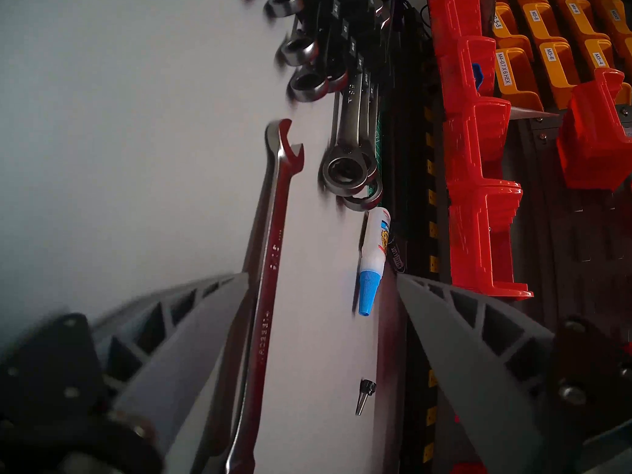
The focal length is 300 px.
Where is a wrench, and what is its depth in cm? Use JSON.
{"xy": [344, 170], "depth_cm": 20.8}
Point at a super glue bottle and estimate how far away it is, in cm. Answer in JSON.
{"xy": [376, 233], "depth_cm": 28.2}
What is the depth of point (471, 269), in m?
0.269
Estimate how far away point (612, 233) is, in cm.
35.3
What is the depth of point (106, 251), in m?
0.076
